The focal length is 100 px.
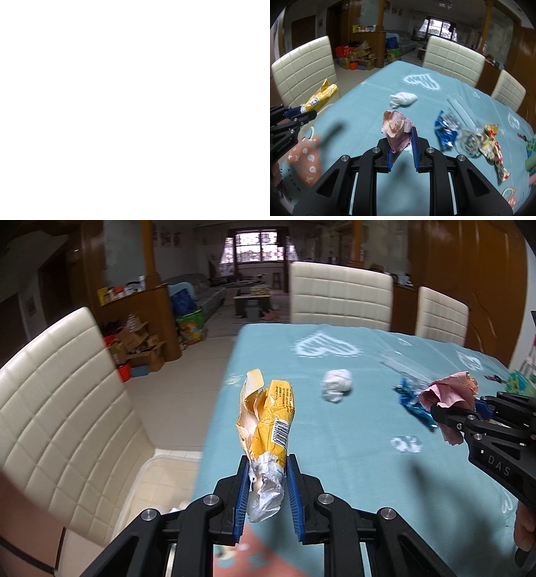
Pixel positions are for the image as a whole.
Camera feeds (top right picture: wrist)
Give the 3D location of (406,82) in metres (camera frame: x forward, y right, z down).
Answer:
(0.398, 0.014, -0.097)

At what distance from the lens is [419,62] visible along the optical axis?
9.476ft

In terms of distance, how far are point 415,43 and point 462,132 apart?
4576 mm

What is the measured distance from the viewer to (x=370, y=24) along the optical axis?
1879 mm

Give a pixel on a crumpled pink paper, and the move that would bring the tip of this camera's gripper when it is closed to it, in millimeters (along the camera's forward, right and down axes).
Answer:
(397, 129), offset (-39, -6, -16)

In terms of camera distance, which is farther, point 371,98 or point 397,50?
point 397,50

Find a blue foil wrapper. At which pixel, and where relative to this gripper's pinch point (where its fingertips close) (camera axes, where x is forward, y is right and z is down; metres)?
(444, 134), offset (0.087, 0.094, 0.028)

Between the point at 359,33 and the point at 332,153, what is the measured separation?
2.561 meters

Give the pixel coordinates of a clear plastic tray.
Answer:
(461, 106)

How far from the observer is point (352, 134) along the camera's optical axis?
0.678ft

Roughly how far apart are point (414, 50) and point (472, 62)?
406.5 cm

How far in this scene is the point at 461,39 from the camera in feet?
12.461

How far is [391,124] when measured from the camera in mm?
93

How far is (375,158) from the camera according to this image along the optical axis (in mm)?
69

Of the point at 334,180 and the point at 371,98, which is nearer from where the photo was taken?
the point at 334,180

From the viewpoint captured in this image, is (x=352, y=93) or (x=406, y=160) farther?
(x=352, y=93)

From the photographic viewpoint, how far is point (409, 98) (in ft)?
0.952

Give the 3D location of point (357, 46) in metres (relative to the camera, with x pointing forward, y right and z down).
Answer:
(1.855, -1.034, -1.369)

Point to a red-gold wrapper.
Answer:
(496, 145)

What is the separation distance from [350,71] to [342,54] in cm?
55.8

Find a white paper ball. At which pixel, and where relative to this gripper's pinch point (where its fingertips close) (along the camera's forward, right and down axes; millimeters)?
(403,99), offset (151, 0, -56)

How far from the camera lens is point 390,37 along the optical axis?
88.19 inches
